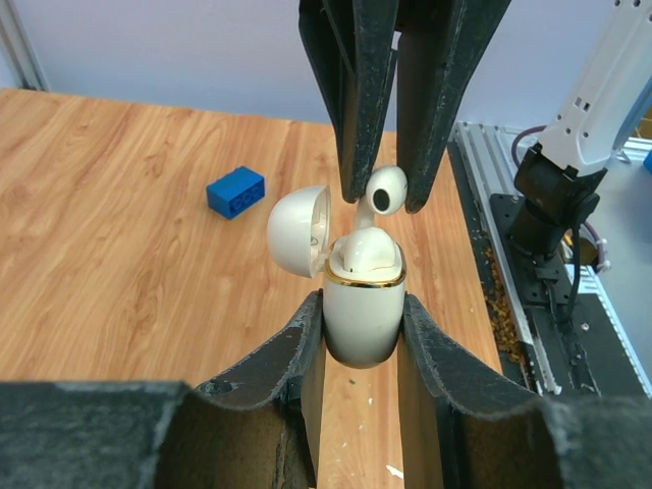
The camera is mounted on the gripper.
Depth-wise, the domed lid or the blue block at 235,191: which comes first? Tell me briefly.

The domed lid.

Ignore everything else; how wide is the earbud at 388,183? Tell me briefly.

Roughly 12 millimeters.

In the real world, how long is the blue block at 235,191? Answer in a sentence.

It's about 72 millimeters long.

